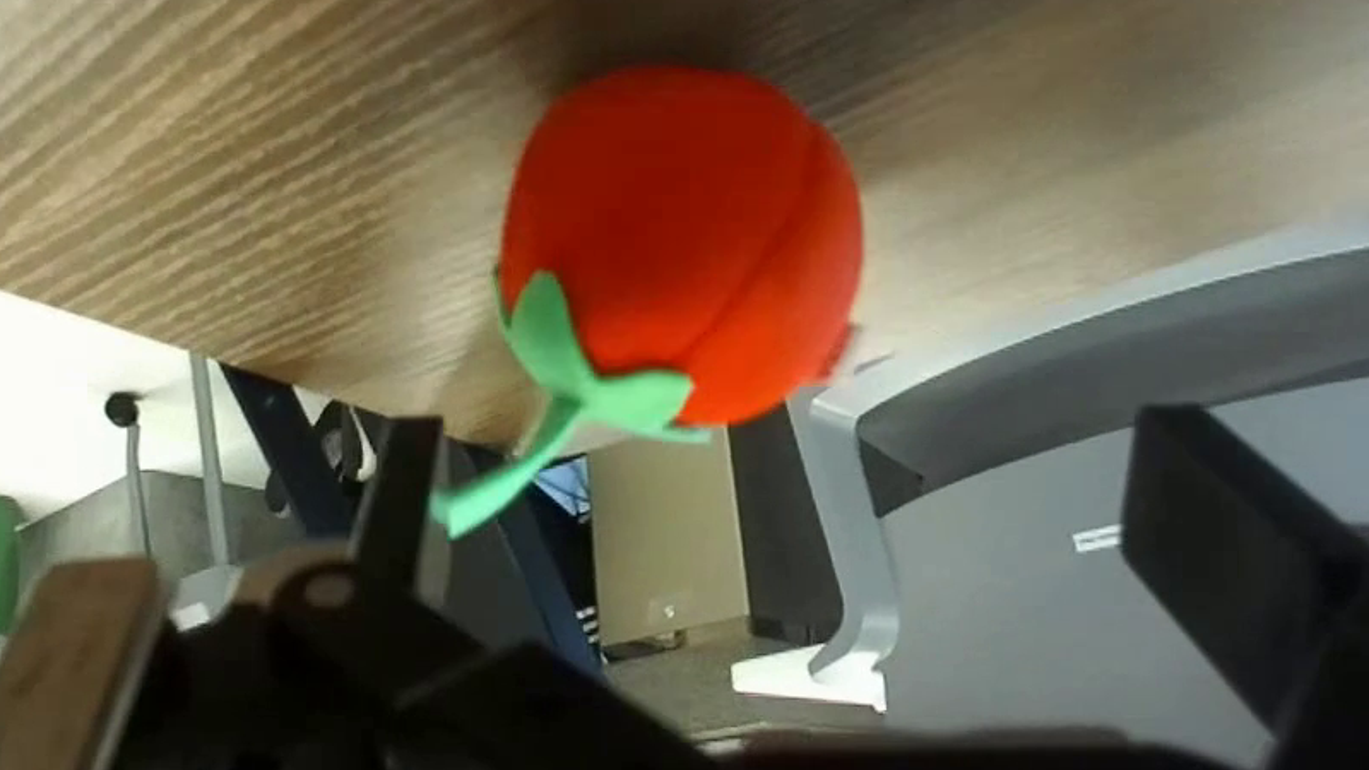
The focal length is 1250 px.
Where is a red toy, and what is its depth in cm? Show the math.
Location: (683, 218)
Endpoints: (498, 281), (833, 360)
Size in pixels = √((833 − 498)² + (360 − 281)²) = 344 px
Physical size ≈ 4.7 cm
Depth = focal length × physical size / size in pixels = 1250 × 4.7 / 344 = 17.1 cm
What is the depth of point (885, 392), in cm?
100.8
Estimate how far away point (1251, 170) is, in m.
0.21
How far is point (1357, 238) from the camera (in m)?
0.77
